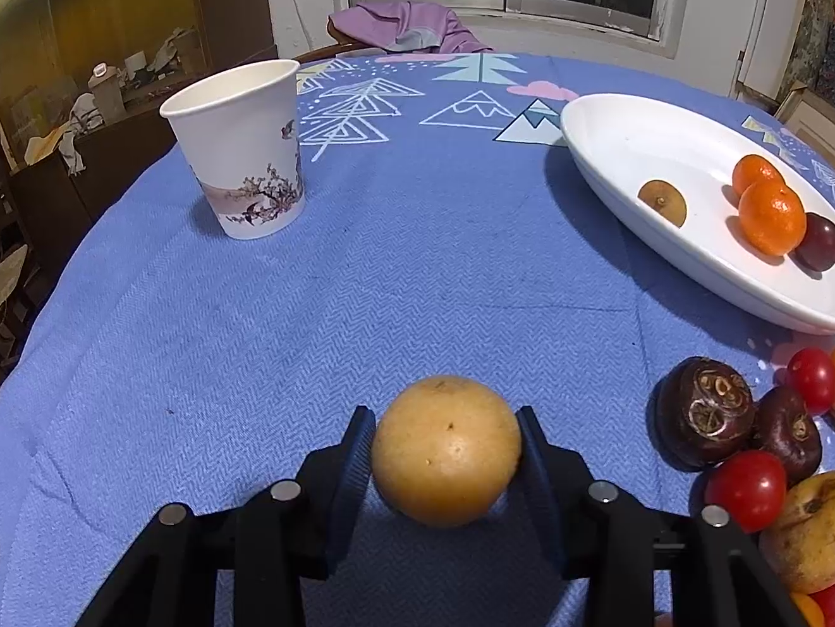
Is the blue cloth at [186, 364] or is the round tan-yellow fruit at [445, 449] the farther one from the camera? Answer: The blue cloth
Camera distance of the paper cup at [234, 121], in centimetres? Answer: 13.5 cm
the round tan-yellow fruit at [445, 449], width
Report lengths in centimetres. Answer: 3.9 cm
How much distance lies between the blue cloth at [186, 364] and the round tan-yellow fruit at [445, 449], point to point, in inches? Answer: 4.6 in
